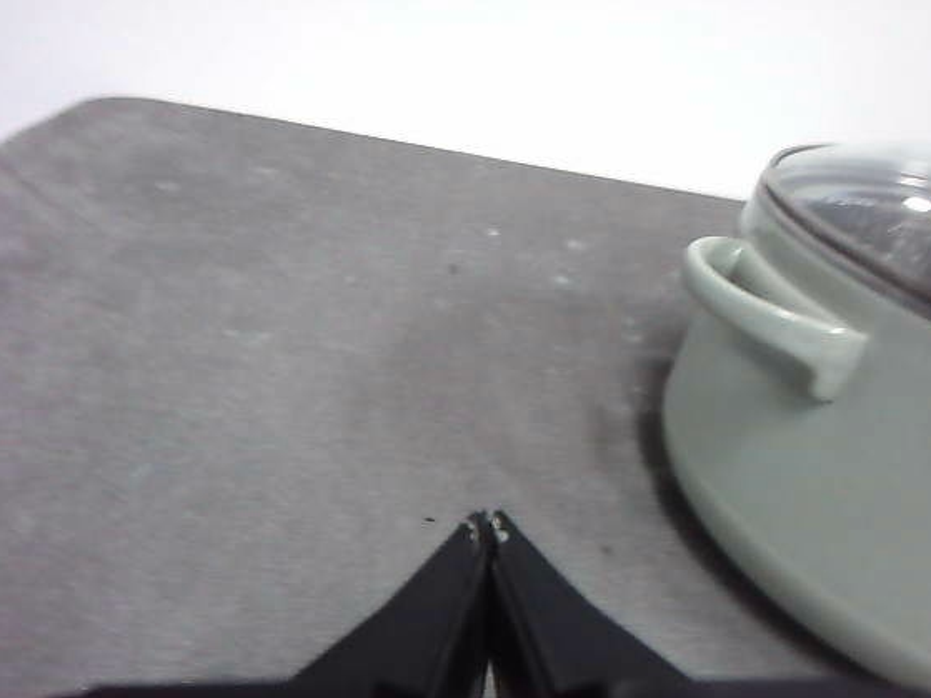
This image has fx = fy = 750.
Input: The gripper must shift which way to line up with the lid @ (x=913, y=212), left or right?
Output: Right
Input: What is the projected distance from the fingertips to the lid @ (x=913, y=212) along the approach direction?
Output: 26.1 cm
